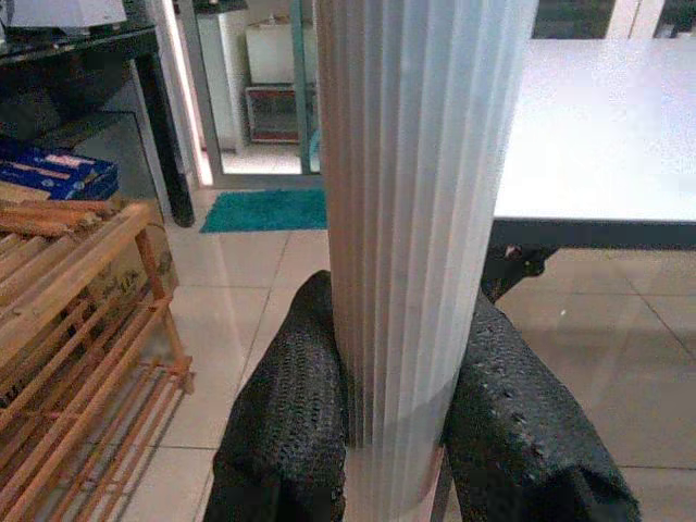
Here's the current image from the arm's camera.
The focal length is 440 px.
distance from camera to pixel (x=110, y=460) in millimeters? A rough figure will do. 803 mm.
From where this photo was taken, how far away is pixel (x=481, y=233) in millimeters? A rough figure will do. 57 mm.
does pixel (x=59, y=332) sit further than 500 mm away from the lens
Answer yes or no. Yes.
